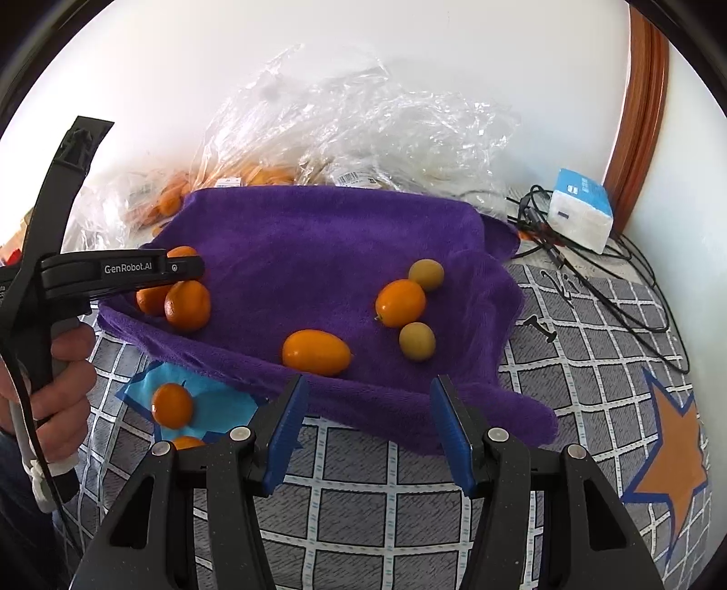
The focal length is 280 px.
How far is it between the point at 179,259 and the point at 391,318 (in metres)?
0.160

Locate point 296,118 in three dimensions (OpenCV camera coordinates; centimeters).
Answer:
(-9.9, -25.9, 30.6)

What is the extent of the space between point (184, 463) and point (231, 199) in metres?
0.310

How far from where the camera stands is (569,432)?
13.6cm

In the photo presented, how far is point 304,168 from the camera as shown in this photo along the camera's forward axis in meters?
0.320

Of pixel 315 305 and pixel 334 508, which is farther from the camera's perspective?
pixel 315 305

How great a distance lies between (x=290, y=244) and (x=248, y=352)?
0.400 ft

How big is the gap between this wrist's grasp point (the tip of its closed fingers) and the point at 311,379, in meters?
0.034

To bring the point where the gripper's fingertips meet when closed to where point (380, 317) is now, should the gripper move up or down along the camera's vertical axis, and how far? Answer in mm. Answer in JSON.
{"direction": "up", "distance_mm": 31}

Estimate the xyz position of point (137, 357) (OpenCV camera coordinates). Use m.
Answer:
(-0.207, 0.043, 0.184)

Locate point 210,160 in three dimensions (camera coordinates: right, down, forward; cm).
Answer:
(-23.4, -22.0, 32.2)

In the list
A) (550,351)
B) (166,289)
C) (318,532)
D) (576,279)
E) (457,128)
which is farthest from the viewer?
(457,128)

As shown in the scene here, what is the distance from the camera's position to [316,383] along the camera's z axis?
0.142 m

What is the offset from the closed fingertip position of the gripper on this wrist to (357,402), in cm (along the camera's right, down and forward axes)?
(-0.7, 1.2, 1.0)

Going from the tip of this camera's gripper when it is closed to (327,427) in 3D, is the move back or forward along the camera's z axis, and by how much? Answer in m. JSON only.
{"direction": "forward", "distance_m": 0.030}

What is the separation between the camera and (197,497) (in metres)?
0.122

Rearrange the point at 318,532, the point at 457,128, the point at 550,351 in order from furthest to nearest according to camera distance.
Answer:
1. the point at 457,128
2. the point at 550,351
3. the point at 318,532

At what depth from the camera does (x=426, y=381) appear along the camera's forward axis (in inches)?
6.78

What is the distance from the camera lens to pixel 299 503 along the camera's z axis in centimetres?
12.8

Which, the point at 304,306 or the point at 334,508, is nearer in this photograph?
the point at 334,508

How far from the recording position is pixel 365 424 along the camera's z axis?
0.493ft

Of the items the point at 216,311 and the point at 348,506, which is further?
the point at 216,311

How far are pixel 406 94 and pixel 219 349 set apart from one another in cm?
34.0

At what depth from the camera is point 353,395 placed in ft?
0.454

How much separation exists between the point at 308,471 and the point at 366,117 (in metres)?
0.373

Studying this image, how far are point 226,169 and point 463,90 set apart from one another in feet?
1.171

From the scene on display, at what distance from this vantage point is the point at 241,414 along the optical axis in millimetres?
163
